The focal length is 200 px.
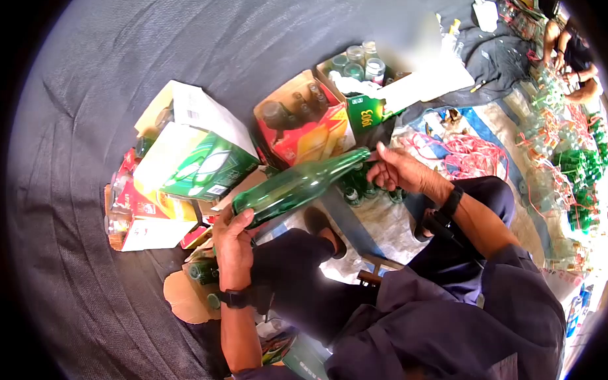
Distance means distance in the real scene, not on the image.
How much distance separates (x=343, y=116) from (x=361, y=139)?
251mm

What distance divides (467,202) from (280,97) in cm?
71.9

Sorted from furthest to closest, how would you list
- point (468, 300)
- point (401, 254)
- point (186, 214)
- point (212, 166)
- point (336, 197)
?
point (336, 197), point (401, 254), point (186, 214), point (212, 166), point (468, 300)

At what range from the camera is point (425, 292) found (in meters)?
0.343

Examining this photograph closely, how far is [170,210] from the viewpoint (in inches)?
22.93

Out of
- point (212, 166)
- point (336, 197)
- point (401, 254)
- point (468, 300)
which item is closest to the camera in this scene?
point (468, 300)

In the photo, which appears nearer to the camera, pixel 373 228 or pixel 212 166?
pixel 212 166

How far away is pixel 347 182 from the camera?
2.356 ft

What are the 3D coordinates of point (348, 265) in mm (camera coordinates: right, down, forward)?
(183, 319, 797)

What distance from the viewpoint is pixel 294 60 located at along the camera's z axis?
64.0cm

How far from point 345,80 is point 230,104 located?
42.8cm

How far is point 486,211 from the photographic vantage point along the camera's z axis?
24.6 cm

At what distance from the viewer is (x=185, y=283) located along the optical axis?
2.090 feet

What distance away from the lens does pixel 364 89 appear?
592 mm

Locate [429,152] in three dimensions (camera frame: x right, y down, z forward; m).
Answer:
(0.551, -0.171, 0.766)

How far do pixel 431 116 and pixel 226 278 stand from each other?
3.317ft

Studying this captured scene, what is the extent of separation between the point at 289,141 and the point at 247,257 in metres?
0.448

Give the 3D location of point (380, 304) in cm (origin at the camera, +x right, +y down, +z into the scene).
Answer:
(16.8, 25.9, 38.1)

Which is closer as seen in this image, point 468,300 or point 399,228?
point 468,300

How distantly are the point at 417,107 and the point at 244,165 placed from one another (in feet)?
2.738

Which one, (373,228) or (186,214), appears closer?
(186,214)

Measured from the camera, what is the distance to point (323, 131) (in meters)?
0.677

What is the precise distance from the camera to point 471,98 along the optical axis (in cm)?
70.3
